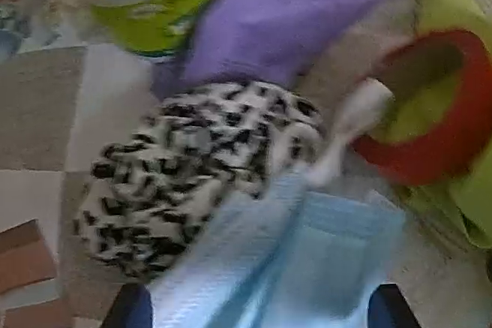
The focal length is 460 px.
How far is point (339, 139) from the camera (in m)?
0.14
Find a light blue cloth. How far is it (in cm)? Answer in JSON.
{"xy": [259, 311], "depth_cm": 12.9}
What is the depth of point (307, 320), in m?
0.13
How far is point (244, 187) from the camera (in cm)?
13.5
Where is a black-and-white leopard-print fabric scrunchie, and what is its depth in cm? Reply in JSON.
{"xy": [214, 139], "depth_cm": 13.9}
